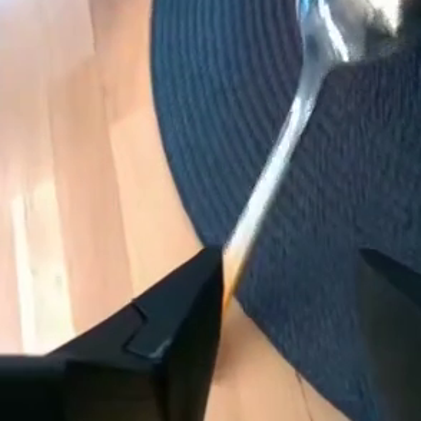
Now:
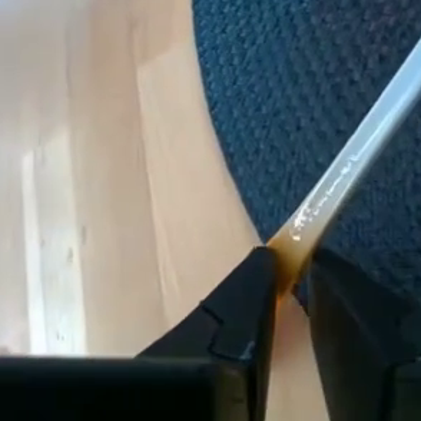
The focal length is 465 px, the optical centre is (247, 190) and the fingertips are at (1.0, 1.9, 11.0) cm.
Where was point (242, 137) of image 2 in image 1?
[193, 181]
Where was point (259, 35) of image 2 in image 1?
[201, 101]
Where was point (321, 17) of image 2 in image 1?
[244, 92]
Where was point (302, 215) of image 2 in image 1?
[236, 233]
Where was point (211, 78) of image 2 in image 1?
[167, 135]
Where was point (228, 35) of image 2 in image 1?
[179, 101]
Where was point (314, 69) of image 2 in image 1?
[240, 127]
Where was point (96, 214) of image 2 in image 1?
[80, 247]
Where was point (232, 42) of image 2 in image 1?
[182, 106]
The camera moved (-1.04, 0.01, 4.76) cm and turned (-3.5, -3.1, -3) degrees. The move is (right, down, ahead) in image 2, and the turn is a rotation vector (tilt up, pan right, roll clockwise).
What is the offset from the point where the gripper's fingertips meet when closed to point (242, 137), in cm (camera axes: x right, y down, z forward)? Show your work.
Match in image 1: (193, 181)
Lens distortion: small
Corrected for the turn = (193, 181) rotated by (3.5, 3.1, 3) degrees = (220, 150)
Parallax in x = 220 - 242 = -22 px
Pixels from centre = 220 - 247 = -27 px
Depth = (focal length × move right - pixels from centre × move ahead) / parallax = (465 × (-1.04) - (-27) × 4.76) / (-22) = (-483.6 - (-128.52)) / (-22) = -355.08 / (-22) = 16.1 cm
Right of the camera = (x - centre x) × depth / focal length = (242 - 247) × 16.1 / 465 = -0.2 cm
Down from the camera = (y - centre y) × depth / focal length = (137 - 190) × 16.1 / 465 = -1.8 cm
Offset = (right, down, depth) - fingertips = (-0.2, -1.8, 16.1) - (1.0, 1.9, 11.0) = (-1.2, -3.7, 5.1) cm
Between the fingers? no
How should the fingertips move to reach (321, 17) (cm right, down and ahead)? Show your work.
Match in image 1: (244, 92)
Lens distortion: small
Corrected for the turn = (244, 92) rotated by (3.5, 3.1, 3) degrees = (275, 62)
Parallax in x = 275 - 321 = -46 px
Pixels from centre = 275 - 247 = 28 px
Depth = (focal length × move right - pixels from centre × move ahead) / parallax = (465 × (-1.04) - 28 × 4.76) / (-46) = (-483.6 - 133.28) / (-46) = -616.88 / (-46) = 13.4 cm
Right of the camera = (x - centre x) × depth / focal length = (321 - 247) × 13.4 / 465 = 2.1 cm
Down from the camera = (y - centre y) × depth / focal length = (17 - 190) × 13.4 / 465 = -5.0 cm
Offset = (right, down, depth) - fingertips = (2.1, -5.0, 13.4) - (1.0, 1.9, 11.0) = (1.1, -6.9, 2.4) cm
Between the fingers? no
